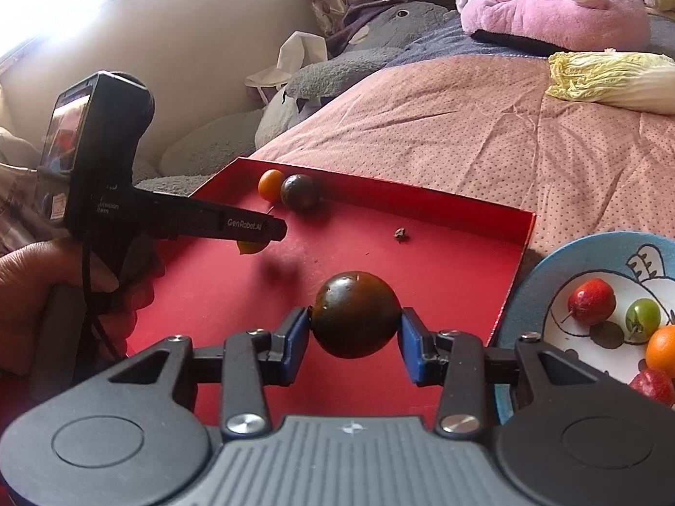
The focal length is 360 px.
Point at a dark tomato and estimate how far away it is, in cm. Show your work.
Position in the image: (356, 314)
Edges: (335, 275), (373, 353)
Size in the image = √((373 - 335)² + (353 - 275)²) = 87 px
Real size ≈ 3.2 cm
Depth = focal length · real size / size in the image = 360 · 3.2 / 87 = 13.2 cm
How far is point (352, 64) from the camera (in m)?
0.894
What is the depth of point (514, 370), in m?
0.085
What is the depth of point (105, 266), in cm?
16.1
